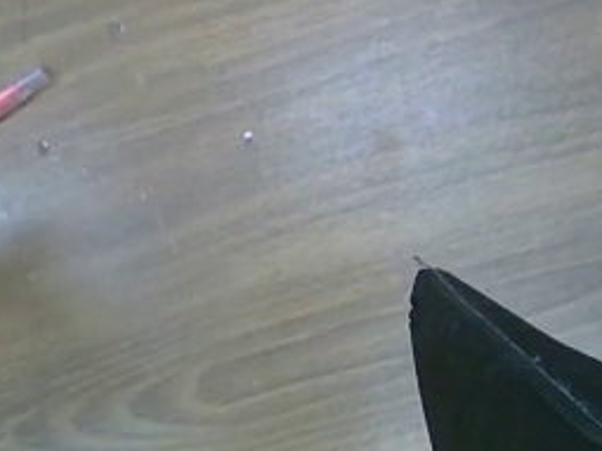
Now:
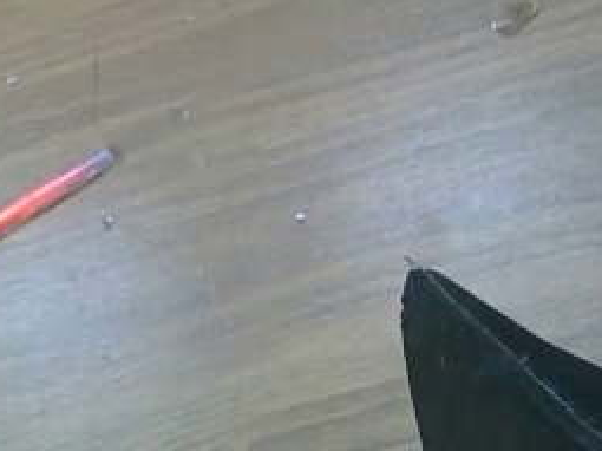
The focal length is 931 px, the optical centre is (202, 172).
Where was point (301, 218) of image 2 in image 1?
[248, 137]
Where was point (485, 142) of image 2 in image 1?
[439, 54]
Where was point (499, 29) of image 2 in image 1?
out of view
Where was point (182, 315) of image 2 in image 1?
[127, 242]
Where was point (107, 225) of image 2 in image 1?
[43, 150]
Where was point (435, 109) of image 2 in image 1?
[388, 19]
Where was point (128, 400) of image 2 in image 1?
[72, 332]
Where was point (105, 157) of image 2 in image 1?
[38, 77]
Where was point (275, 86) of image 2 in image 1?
out of view
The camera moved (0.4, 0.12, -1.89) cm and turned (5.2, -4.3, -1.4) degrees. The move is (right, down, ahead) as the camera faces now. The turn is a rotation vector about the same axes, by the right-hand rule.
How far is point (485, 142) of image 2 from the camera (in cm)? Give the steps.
In image 1: (439, 54)
Lens distortion: small
Corrected for the turn = (439, 54) rotated by (-5.2, 4.3, 1.4) degrees = (515, 144)
Disparity in x = 515 - 485 = 30 px
Pixels from centre = 515 - 202 = 313 px
Depth = (focal length * move right - pixels from centre * move ahead) / disparity = (931 * 0.4 - 313 * (-1.89)) / 30 = (372.4 - (-591.57)) / 30 = 963.97 / 30 = 32.1 cm
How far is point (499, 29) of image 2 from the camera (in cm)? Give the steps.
In image 1: out of view, so can't triangulate
Depth by eye: about 32.6 cm
